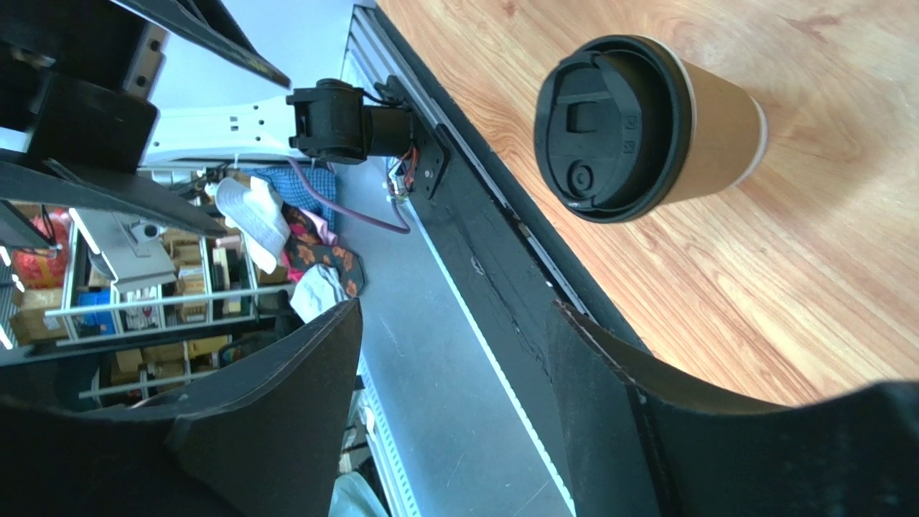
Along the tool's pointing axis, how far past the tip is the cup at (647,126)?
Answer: 8.7 cm more.
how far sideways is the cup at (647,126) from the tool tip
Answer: My estimate is 8.3 cm right.
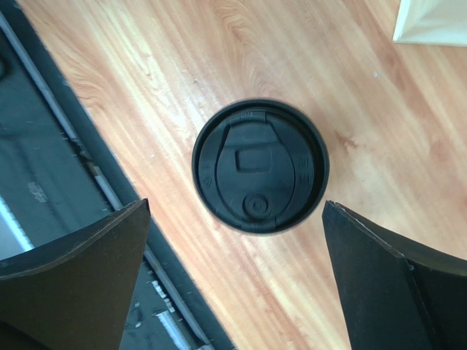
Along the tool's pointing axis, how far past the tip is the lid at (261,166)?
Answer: 4.1 cm more.
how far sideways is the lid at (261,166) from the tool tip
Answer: My estimate is 1.6 cm right.
